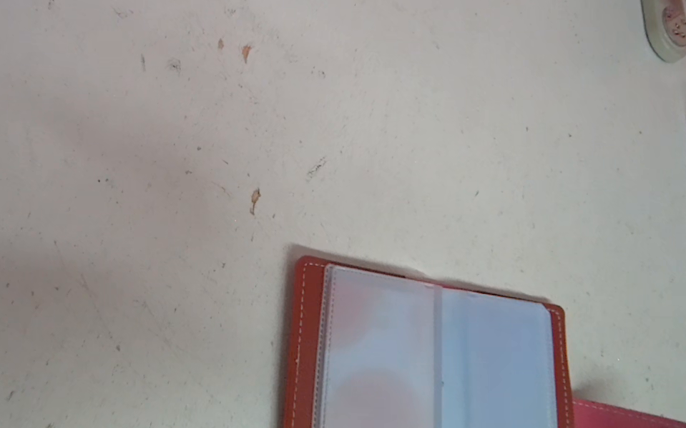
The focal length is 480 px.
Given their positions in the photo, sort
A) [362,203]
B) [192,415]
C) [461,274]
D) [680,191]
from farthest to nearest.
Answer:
[680,191] > [461,274] > [362,203] > [192,415]

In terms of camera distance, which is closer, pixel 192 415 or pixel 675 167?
pixel 192 415

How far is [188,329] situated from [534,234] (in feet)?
0.661

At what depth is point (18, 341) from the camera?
14.2 centimetres

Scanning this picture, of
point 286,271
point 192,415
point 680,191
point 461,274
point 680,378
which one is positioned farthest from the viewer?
point 680,191

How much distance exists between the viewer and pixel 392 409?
214 millimetres

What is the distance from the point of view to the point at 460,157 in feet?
0.907

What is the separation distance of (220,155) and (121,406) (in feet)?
0.327

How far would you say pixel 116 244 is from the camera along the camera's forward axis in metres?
0.166

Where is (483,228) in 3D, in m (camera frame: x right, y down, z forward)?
(0.068, 0.007, 0.277)

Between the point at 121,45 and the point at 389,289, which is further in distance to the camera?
the point at 389,289

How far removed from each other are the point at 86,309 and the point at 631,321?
1.002 ft

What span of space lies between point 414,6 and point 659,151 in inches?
8.07

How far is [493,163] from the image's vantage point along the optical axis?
290mm

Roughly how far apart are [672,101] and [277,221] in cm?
32.4

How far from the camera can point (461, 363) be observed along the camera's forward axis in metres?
0.240

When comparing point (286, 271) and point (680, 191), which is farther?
point (680, 191)

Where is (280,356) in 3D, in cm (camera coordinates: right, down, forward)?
(-2.7, 5.5, 19.8)

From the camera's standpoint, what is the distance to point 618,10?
1.277 feet

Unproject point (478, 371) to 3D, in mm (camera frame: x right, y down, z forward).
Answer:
(58, 67, 245)

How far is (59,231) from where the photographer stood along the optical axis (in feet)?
0.507

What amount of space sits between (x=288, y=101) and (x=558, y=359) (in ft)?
0.592

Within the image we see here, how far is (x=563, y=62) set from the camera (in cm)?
34.2
